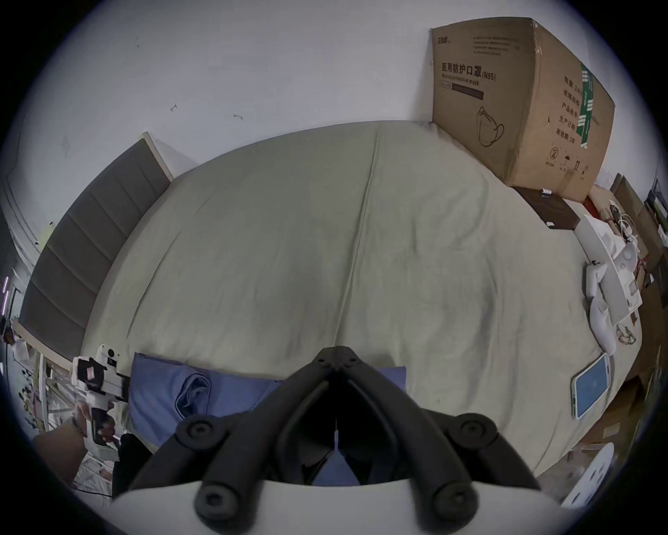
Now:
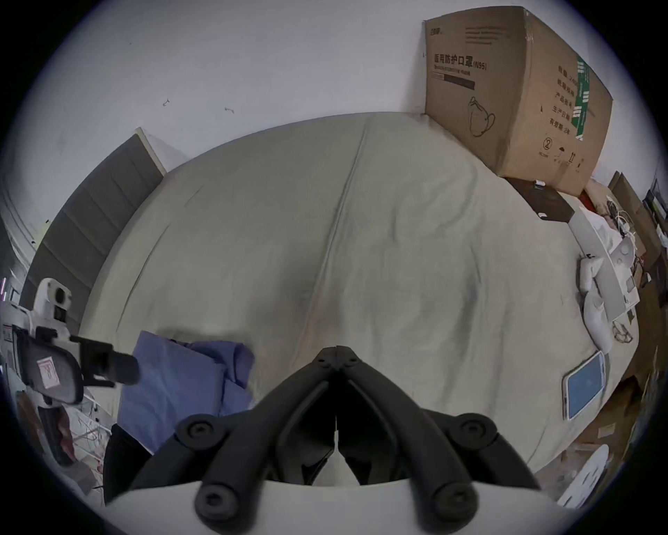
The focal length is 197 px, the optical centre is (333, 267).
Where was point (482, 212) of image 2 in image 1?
[495, 224]
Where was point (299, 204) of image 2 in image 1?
[318, 215]
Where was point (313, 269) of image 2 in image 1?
[339, 282]
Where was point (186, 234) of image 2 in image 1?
[199, 243]
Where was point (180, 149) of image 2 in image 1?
[188, 154]
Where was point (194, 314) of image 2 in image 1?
[212, 326]
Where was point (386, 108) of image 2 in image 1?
[394, 116]
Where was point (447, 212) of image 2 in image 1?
[463, 225]
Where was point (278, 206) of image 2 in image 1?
[296, 216]
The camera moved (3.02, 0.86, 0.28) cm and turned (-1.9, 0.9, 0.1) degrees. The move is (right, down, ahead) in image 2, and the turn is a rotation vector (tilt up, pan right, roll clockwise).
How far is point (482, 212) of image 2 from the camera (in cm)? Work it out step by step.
In image 1: (495, 224)
Lens distortion: too large to triangulate
Estimated depth ≈ 29.4 cm
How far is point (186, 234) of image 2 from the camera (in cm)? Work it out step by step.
In image 1: (199, 243)
Lens distortion: too large to triangulate
Estimated depth ≈ 38.1 cm
